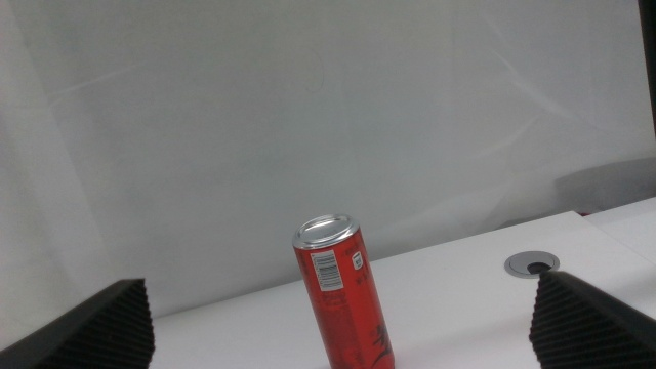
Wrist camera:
(1) Distance of the small round grommet at (531, 263) from the lens (centimeters)? Number only.
Solution: 50
(2) i need the depth for the point at (45, 87)
In centimeters, please. Number only.
Solution: 52
(3) Please tell me the depth of the can at (343, 292) as seen from the camera. In centimeters, please. Number only.
Solution: 35
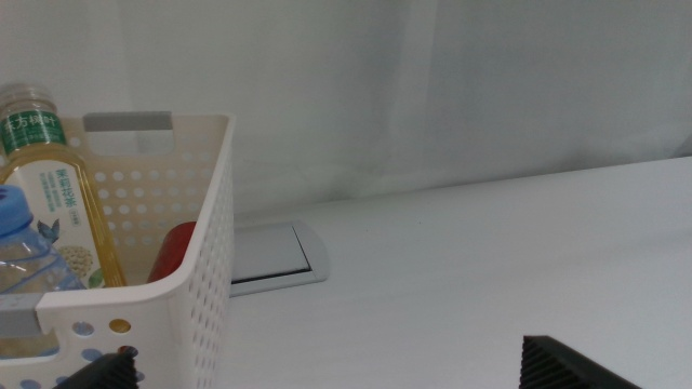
(4) Distance of the blue-capped bottle at (22, 243) from the lens (centimeters)? Number only.
Solution: 23
(5) i need the depth for the point at (56, 90)
In centimeters, please. Number only.
Solution: 43
(6) Please tell me the depth of the yellow bottle at (54, 205) as seen from the camera. In centimeters, please. Number only.
Solution: 31
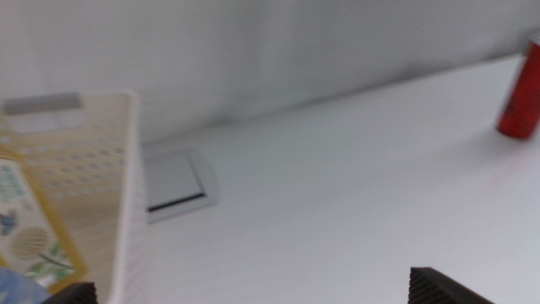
(7) Distance of the point at (385, 89) from the lens (centimeters)? Number only.
Solution: 63
(8) i need the depth for the yellow bottle at (25, 212)
In centimeters, please. Number only.
Solution: 33
(9) Please tell me the depth of the point at (403, 142) as seen from the camera. In centimeters, please. Number only.
Solution: 52
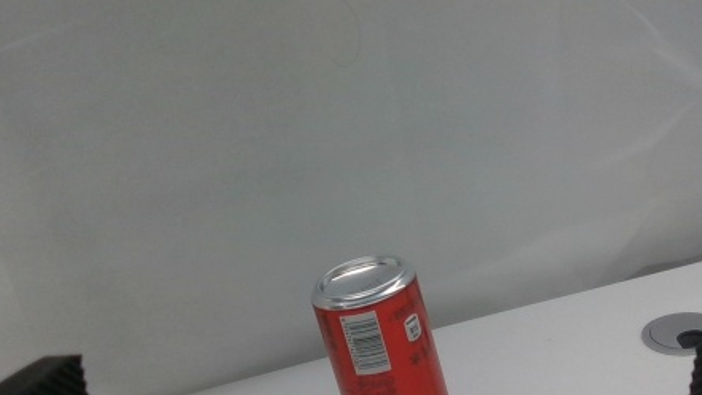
(10) Distance of the round grey grommet at (686, 335) from the lens (centimeters)? Number only.
Solution: 49
(11) i need the depth for the point at (18, 109)
In centimeters, please. Number only.
Solution: 54
(12) Please tell me the depth of the can at (391, 376) as seen from the camera. In centimeters, please. Number only.
Solution: 34
